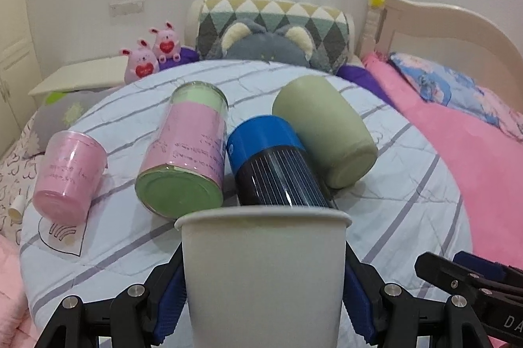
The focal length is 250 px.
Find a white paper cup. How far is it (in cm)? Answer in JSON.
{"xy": [264, 271], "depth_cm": 7.3}
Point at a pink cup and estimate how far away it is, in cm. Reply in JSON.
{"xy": [73, 166], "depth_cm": 15.8}
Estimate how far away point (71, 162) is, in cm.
15.8
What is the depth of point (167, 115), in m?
0.193
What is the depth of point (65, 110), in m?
0.790
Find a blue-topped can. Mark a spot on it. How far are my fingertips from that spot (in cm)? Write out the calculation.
Where the fingertips would meet: pixel (262, 242), depth ≈ 13.1 cm
Blue-topped can: pixel (271, 166), depth ≈ 16.6 cm
Forward = object depth - fingertip depth = 16.6 - 13.1 = 3.5 cm
Right of the fingertips ≈ 0.6 cm
Down from the fingertips ≈ -4.3 cm
Total distance = √(forward² + right² + down²) = √(3.5² + 0.6² + (-4.3)²) = 5.6 cm
